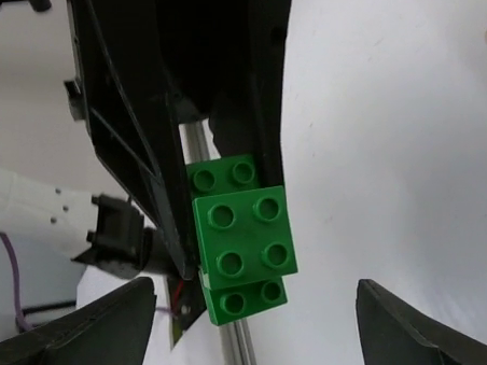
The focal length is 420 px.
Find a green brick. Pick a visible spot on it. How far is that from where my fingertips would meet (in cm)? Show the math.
Where the fingertips would meet: at (253, 287), depth: about 14.9 cm
Green brick: at (242, 227), depth: about 14.7 cm
Ahead = object depth - fingertip depth = 14.7 - 14.9 = -0.2 cm
Right of the fingertips: about -0.4 cm
Down from the fingertips: about -2.1 cm
Total distance = sqrt(ahead^2 + right^2 + down^2) = sqrt((-0.2)^2 + (-0.4)^2 + (-2.1)^2) = 2.1 cm
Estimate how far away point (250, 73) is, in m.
0.163
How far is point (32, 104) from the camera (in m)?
0.668
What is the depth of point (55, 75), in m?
0.645
